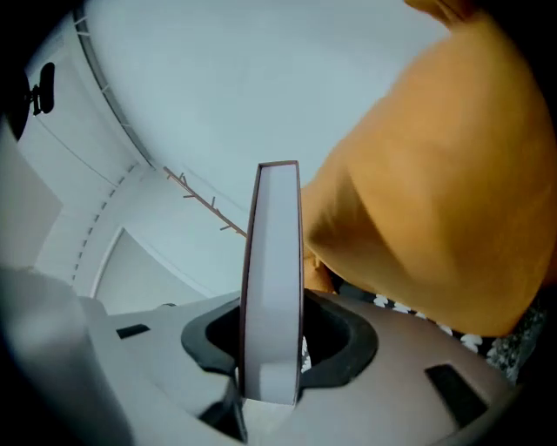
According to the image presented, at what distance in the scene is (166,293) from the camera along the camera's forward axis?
1330 millimetres

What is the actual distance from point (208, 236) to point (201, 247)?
17.4 cm

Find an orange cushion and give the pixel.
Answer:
(426, 192)

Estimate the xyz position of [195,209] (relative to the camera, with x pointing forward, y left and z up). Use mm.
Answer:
(1624, 1139, 181)

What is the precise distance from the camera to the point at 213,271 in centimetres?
152.9

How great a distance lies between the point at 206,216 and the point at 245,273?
1.830 m

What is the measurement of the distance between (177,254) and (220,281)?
676mm

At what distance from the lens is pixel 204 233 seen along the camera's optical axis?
1591 mm

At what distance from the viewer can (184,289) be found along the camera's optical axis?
1.401m

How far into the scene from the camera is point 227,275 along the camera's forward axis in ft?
5.098

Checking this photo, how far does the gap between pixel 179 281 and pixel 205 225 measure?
0.845 m

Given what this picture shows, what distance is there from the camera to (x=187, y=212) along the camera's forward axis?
1.592 m

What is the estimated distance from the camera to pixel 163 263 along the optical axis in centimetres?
139.4

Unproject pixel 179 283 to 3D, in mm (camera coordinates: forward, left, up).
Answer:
(1402, 1302, -803)

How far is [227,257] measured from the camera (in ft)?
5.246

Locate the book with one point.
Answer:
[273, 287]
